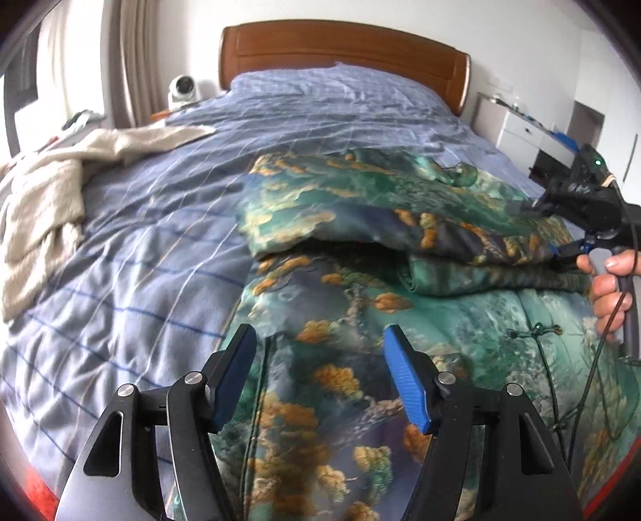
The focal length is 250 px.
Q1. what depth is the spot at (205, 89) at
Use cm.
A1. 152.5 cm.

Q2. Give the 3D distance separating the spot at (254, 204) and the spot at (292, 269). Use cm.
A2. 8.1 cm.

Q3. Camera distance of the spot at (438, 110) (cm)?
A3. 111.2 cm.

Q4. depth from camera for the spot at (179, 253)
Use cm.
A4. 21.6 cm.

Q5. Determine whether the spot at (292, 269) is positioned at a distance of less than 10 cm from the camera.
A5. Nope.

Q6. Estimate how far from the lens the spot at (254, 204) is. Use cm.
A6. 22.1 cm.

